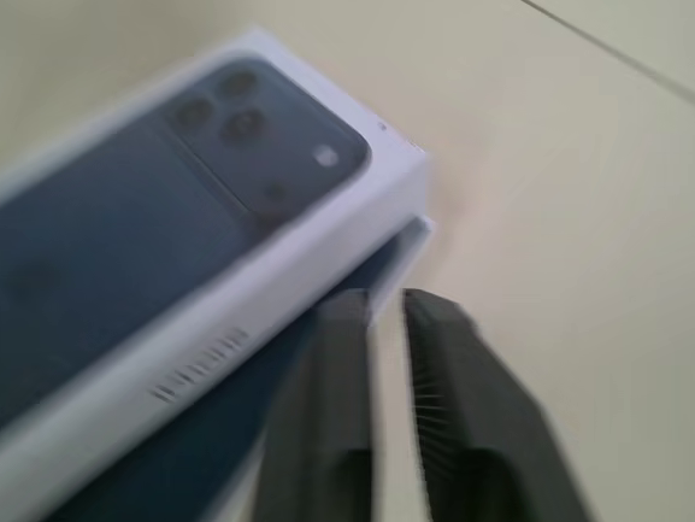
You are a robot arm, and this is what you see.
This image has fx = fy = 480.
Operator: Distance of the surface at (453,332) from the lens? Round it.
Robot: 8 cm, roughly.
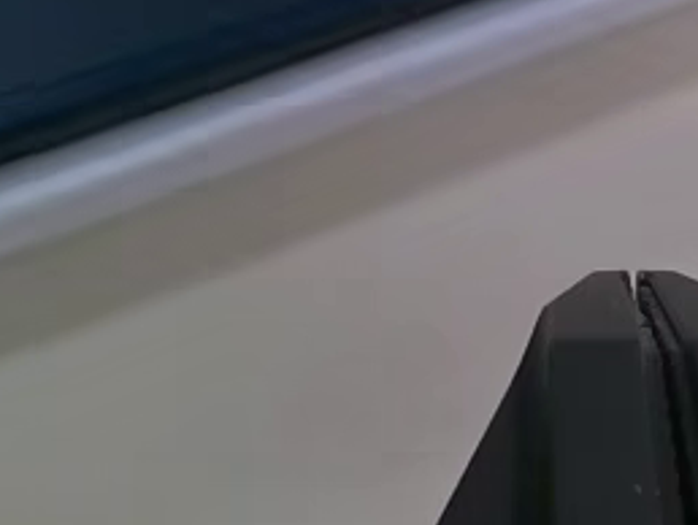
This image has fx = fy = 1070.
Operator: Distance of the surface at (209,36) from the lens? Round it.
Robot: 11 cm, roughly.
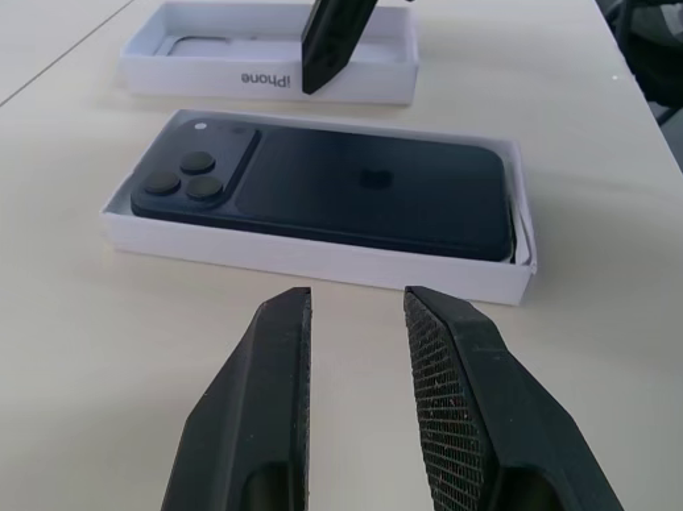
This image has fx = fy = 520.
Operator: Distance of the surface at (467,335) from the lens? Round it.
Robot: 8 cm, roughly.
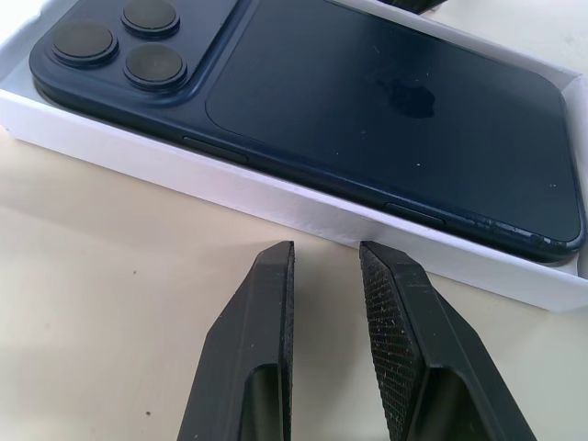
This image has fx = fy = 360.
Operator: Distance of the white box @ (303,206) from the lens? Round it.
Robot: 9 cm, roughly.
